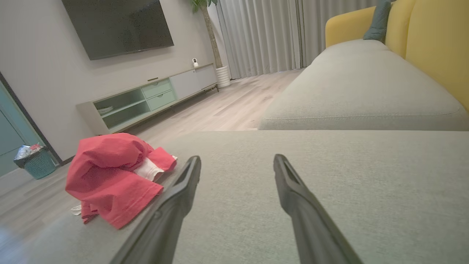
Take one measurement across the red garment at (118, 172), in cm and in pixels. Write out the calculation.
True size ≈ 14.3 cm
Endpoints: (99, 214), (135, 136)
Size in pixels = √((135 − 99)² + (214 − 136)²) = 86 px
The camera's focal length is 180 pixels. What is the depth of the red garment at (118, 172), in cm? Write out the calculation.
Distance = focal length × true size / size in pixels = 180 × 14.3 / 86 = 29.9 cm
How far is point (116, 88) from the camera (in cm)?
218.2
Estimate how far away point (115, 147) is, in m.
0.310
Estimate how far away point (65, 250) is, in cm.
27.5
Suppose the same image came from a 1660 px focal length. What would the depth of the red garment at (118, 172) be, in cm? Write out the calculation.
Distance = focal length × true size / size in pixels = 1660 × 14.3 / 86 = 276.0 cm
